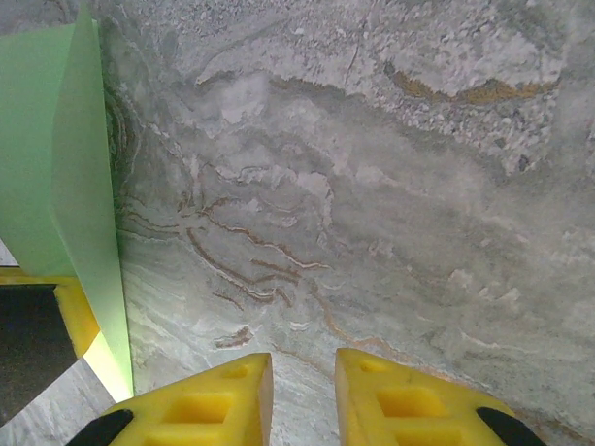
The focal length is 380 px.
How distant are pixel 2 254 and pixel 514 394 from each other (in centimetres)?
40.6

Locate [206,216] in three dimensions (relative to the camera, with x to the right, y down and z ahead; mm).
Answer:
(-37, -3, 154)

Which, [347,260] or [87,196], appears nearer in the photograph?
[347,260]

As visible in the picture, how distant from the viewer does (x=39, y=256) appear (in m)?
0.184

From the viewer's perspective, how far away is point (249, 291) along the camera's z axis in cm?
14.3

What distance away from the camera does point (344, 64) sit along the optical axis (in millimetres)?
108

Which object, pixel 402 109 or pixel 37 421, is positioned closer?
pixel 402 109

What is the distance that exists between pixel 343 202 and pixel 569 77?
0.200 ft

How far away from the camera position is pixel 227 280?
5.93 inches

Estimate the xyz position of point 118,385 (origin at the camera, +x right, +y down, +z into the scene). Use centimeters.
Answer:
(-9.8, 8.9, 20.6)

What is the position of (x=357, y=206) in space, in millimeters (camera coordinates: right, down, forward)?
(18, -5, 111)

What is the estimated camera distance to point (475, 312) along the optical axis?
3.67 inches

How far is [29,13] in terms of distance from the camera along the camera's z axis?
243 mm

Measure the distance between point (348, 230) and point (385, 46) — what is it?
52 mm

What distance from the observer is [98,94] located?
19.0 cm

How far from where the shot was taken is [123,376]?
20.4 cm

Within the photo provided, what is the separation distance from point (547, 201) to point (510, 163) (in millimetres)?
11

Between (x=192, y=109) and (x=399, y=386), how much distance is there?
0.128 meters

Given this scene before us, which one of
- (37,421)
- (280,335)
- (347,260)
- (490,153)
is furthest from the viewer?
(37,421)

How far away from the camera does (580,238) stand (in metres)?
0.078

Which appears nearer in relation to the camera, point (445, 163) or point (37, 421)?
point (445, 163)

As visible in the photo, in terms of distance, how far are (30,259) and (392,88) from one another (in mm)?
185

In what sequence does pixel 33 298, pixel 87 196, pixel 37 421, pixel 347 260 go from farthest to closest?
1. pixel 37 421
2. pixel 87 196
3. pixel 33 298
4. pixel 347 260
